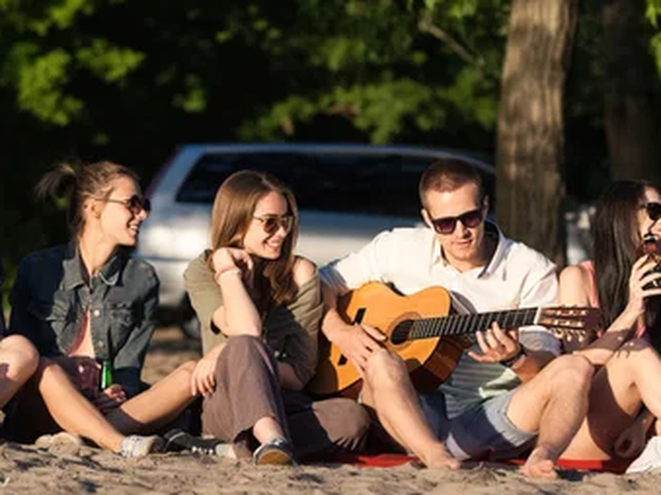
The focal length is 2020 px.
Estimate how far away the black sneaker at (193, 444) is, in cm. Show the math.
Edges: (164, 436), (222, 444)
Actual span across the line of sight ≈ 22.2 cm
Apparent span = √((222 - 164)² + (444 - 436)²) = 59 px
Distance = focal length · actual span / apparent span = 2020 · 22.2 / 59 = 760.1 cm
